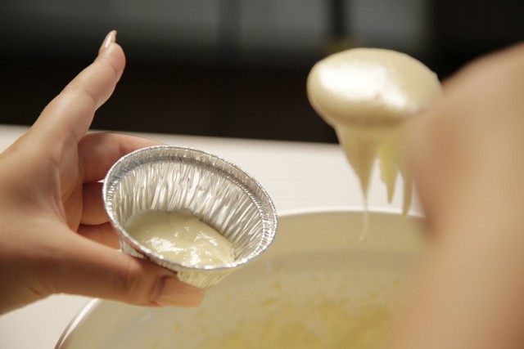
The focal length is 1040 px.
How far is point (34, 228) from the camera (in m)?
0.36
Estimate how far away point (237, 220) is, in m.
0.41
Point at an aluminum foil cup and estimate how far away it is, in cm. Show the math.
Position in the image: (196, 196)
Edges: (106, 175), (275, 232)
Size in pixels = √((275 - 106)² + (232 - 175)²) = 178 px
Actual size ≈ 7.1 cm
Distance from the camera = focal length · actual size / size in pixels = 1040 · 7.1 / 178 = 41.5 cm
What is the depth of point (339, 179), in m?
0.52
